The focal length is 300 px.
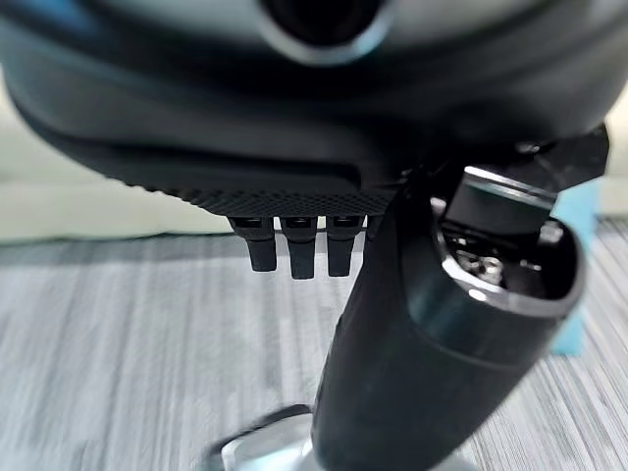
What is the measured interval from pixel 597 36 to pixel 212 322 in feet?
2.446

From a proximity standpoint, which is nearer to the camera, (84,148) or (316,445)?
(84,148)

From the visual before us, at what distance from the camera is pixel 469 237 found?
0.221ft

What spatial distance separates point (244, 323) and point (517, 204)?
0.700 m

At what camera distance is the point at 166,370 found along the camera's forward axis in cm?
63.0

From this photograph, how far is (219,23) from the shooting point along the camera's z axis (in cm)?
3.9

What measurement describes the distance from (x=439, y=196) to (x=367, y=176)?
0.055 feet

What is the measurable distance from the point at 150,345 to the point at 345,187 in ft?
2.428

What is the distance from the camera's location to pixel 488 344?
0.061 meters

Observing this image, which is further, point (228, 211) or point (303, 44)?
point (228, 211)

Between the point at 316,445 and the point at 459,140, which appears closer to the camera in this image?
the point at 459,140

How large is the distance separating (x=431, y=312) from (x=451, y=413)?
3.0 cm

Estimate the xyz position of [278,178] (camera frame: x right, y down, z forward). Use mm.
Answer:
(-11, -16, 67)

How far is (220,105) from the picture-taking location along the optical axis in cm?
5.0

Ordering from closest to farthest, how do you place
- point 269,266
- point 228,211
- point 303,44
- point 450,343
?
point 303,44 < point 450,343 < point 228,211 < point 269,266

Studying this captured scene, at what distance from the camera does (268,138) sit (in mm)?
57

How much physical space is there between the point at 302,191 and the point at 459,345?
51mm

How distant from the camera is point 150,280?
736 millimetres

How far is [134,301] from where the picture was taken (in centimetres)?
70.4

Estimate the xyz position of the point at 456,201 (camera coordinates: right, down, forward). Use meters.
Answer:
(0.027, -0.010, 0.062)

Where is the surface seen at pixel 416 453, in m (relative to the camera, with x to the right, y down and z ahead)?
(0.026, 0.061, 0.088)

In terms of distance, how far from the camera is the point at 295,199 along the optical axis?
83mm

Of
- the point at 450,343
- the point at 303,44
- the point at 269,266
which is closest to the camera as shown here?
the point at 303,44
